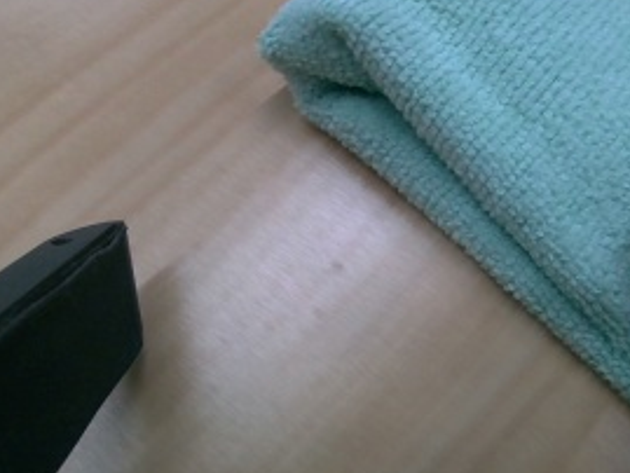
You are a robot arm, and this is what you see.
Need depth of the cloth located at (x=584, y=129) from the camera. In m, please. 0.084
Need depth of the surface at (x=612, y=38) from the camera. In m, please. 0.090
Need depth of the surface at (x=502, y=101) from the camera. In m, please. 0.085
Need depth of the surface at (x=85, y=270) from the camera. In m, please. 0.074
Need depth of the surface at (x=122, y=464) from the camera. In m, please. 0.092
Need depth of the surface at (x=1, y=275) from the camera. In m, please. 0.070
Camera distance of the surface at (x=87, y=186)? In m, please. 0.113
